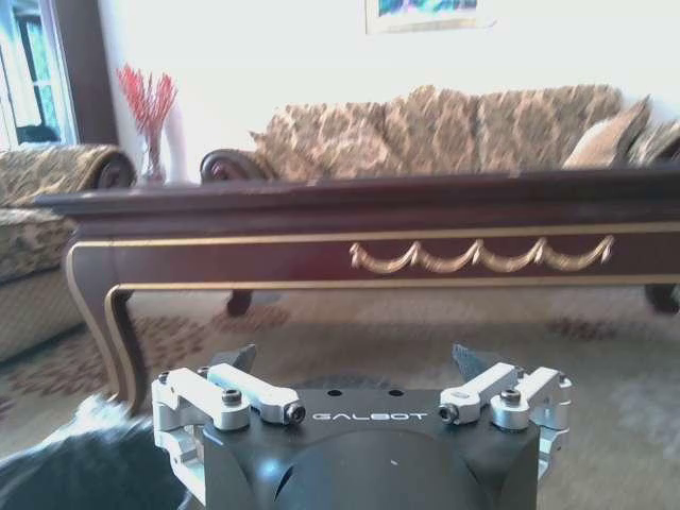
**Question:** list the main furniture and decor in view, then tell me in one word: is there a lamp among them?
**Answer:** no

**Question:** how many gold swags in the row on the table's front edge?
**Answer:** four swags

**Question:** What's the depth to the spot at pixel (507, 94)? Tell me briefly.
**Answer:** Close to 233 cm.

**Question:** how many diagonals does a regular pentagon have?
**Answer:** five diagonals

**Question:** what depth is the spot at pixel (61, 323) at
Answer in a sentence.
**Answer:** Its depth is about 137 cm.

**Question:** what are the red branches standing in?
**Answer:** a clear glass vase

